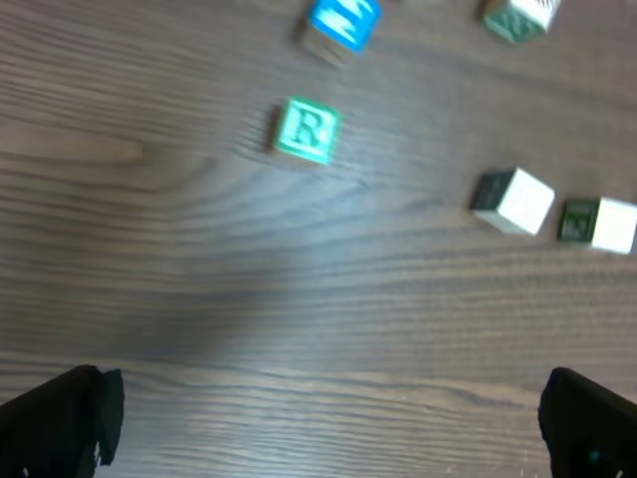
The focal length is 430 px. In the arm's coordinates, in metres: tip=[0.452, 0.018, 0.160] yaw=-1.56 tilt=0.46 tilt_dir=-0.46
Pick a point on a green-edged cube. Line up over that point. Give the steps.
Green-edged cube: at (309, 120)
Where the gripper would land: (249, 283)
Error right in the image ≈ 0.029 m
Error up in the image ≈ 0.091 m
Image right, in the arm's axes = (cos(yaw), sin(yaw)) = (cos(-1.56), sin(-1.56)) = (0.011, -1.000)
Image up, in the arm's axes = (-sin(yaw), cos(yaw)) = (1.000, 0.011)
Move = error right × image right + error up × image up = 0.029 × (0.011, -1.000) + 0.091 × (1.000, 0.011) = (0.091, -0.028) m
New position = tip + move = (0.452, 0.018) + (0.091, -0.028) = (0.543, -0.010) m
Distance to move = √(0.091² + (-0.028)²) = 0.095 m
Lined up before moving (within 0.02 m)? 0.095 ≥ 0.02, so no
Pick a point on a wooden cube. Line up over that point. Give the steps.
Wooden cube: at (514, 199)
Where the gripper would land: (249, 283)
Error right in the image ≈ 0.155 m
Error up in the image ≈ 0.050 m
Image right, in the arm's axes = (cos(yaw), sin(yaw)) = (cos(-1.56), sin(-1.56)) = (0.011, -1.000)
Image up, in the arm's axes = (-sin(yaw), cos(yaw)) = (1.000, 0.011)
Move = error right × image right + error up × image up = 0.155 × (0.011, -1.000) + 0.050 × (1.000, 0.011) = (0.052, -0.154) m
New position = tip + move = (0.452, 0.018) + (0.052, -0.154) = (0.504, -0.136) m
Distance to move = √(0.052² + (-0.154)²) = 0.163 m
Lined up before moving (within 0.02 m)? 0.163 ≥ 0.02, so no
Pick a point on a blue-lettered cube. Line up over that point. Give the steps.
Blue-lettered cube: at (343, 19)
Where the gripper would land: (249, 283)
Error right in the image ≈ 0.046 m
Error up in the image ≈ 0.144 m
Image right, in the arm's axes = (cos(yaw), sin(yaw)) = (cos(-1.56), sin(-1.56)) = (0.011, -1.000)
Image up, in the arm's axes = (-sin(yaw), cos(yaw)) = (1.000, 0.011)
Move = error right × image right + error up × image up = 0.046 × (0.011, -1.000) + 0.144 × (1.000, 0.011) = (0.145, -0.044) m
New position = tip + move = (0.452, 0.018) + (0.145, -0.044) = (0.597, -0.026) m
Distance to move = √(0.145² + (-0.044)²) = 0.152 m
Lined up before moving (within 0.02 m)? 0.152 ≥ 0.02, so no
